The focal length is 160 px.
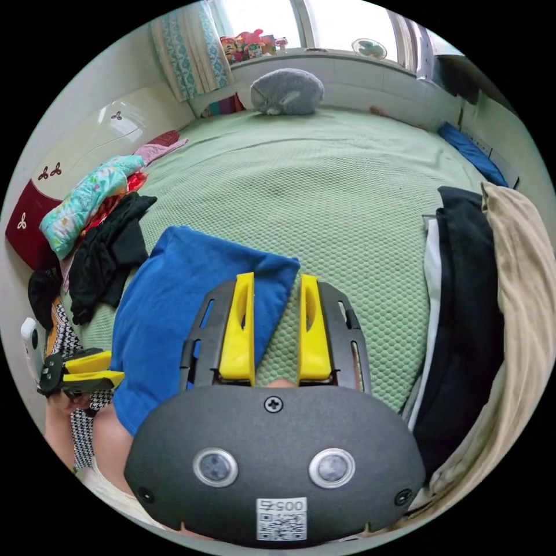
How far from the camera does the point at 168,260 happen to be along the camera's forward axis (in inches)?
7.77

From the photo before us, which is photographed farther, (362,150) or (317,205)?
(362,150)

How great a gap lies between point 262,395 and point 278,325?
112mm

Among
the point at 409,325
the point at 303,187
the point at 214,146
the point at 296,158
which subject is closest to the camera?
the point at 409,325

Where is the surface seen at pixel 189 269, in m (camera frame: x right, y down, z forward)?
(-0.117, -0.015, 0.191)

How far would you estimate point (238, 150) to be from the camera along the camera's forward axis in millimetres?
361

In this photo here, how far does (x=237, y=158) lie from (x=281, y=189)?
205 mm

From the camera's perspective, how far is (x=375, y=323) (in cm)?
13.9

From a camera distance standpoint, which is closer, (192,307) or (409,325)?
(409,325)

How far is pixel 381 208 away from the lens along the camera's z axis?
0.198 meters

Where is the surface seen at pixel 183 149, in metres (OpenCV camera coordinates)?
(-0.455, -0.624, 0.531)

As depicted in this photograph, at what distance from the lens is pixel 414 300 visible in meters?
0.136

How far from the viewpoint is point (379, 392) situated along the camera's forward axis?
0.370 ft

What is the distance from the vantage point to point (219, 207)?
0.250 meters

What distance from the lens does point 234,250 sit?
18.4 centimetres

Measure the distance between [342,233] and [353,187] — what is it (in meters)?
0.112

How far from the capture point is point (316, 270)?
17.4 centimetres

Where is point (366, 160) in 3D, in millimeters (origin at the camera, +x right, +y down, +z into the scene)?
(187, -256, 259)

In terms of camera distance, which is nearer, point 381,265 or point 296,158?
point 381,265

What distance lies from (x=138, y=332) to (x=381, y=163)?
539mm

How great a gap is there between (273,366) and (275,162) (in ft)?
1.192

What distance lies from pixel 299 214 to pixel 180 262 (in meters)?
0.178

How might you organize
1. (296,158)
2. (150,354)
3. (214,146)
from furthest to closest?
(214,146)
(296,158)
(150,354)
